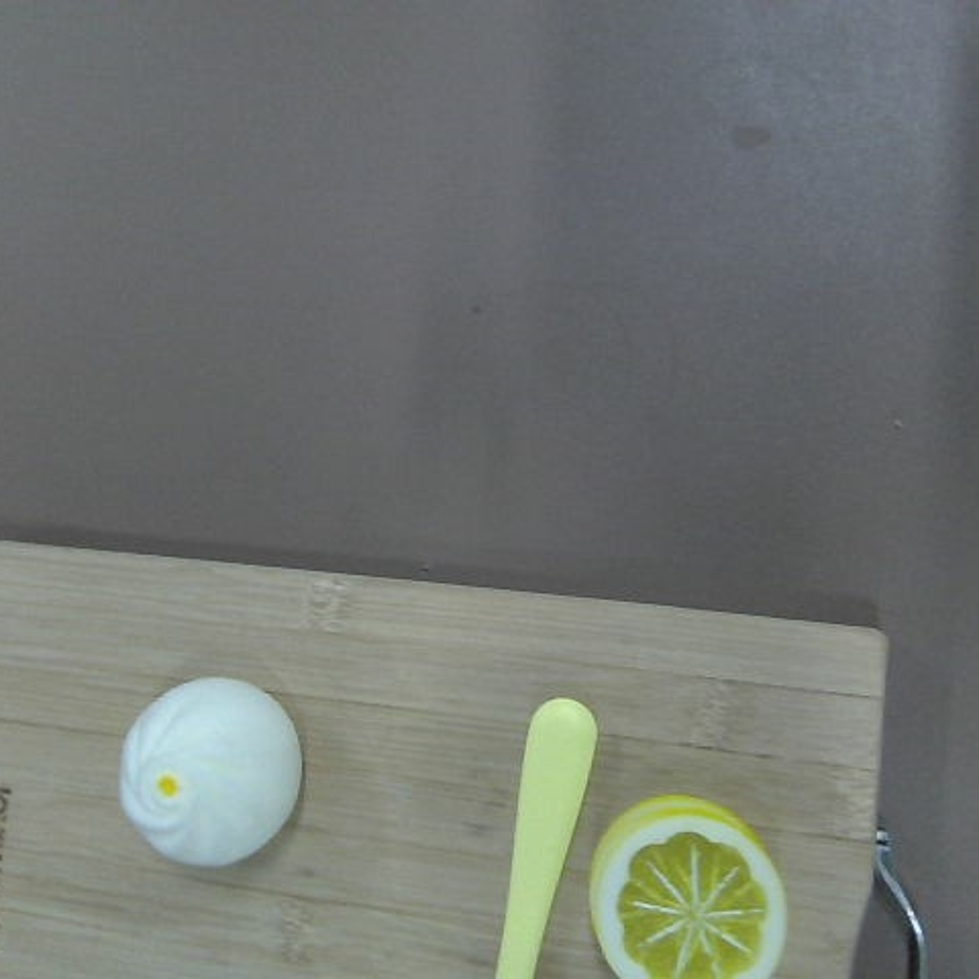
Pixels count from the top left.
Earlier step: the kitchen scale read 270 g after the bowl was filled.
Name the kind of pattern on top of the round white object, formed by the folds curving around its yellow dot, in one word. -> Swirl
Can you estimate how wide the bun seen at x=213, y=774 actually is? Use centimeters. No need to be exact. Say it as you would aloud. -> six centimetres
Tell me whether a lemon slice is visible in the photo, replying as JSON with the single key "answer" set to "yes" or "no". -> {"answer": "yes"}
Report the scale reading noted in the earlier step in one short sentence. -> The scale read 270 g.
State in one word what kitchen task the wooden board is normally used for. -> Cutting
